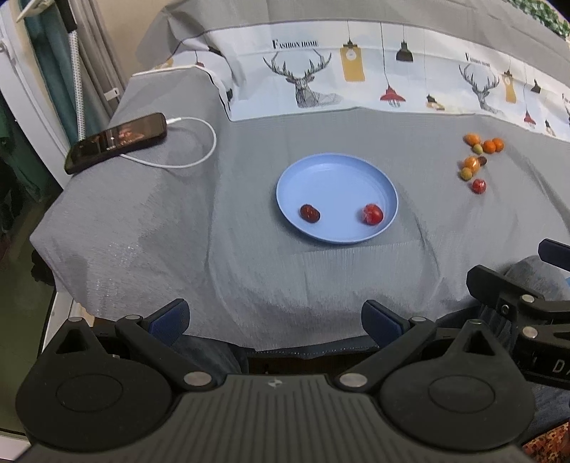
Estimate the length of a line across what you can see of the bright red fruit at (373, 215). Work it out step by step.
Physical size ≈ 3.4 cm
Edge pixels: (373, 203), (373, 225)
Apparent size = 225 − 203 = 22 px
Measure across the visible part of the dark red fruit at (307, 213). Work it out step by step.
Physical size ≈ 3.4 cm
Edge pixels: (300, 207), (317, 220)
Apparent size = √((317 − 300)² + (220 − 207)²) = 21 px
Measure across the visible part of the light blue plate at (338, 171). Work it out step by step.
Physical size ≈ 20.1 cm
Edge pixels: (276, 184), (397, 213)
Apparent size = √((397 − 276)² + (213 − 184)²) = 124 px
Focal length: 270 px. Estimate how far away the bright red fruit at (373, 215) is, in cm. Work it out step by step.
Depth = focal length × physical size ÷ apparent size = 270 × 3.4 ÷ 22 = 41.7 cm
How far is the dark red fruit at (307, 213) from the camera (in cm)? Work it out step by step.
Depth = focal length × physical size ÷ apparent size = 270 × 3.4 ÷ 21 = 43.7 cm
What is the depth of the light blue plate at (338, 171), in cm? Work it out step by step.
Depth = focal length × physical size ÷ apparent size = 270 × 20.1 ÷ 124 = 43.8 cm
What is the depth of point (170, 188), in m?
0.317
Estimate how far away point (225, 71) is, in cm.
57.7
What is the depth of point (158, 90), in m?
0.419
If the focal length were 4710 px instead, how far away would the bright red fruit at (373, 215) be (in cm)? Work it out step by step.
Depth = focal length × physical size ÷ apparent size = 4710 × 3.4 ÷ 22 = 727.9 cm
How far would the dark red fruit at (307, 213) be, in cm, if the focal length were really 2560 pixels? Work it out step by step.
Depth = focal length × physical size ÷ apparent size = 2560 × 3.4 ÷ 21 = 414.5 cm
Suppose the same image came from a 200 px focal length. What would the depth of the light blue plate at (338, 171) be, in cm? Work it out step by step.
Depth = focal length × physical size ÷ apparent size = 200 × 20.1 ÷ 124 = 32.4 cm
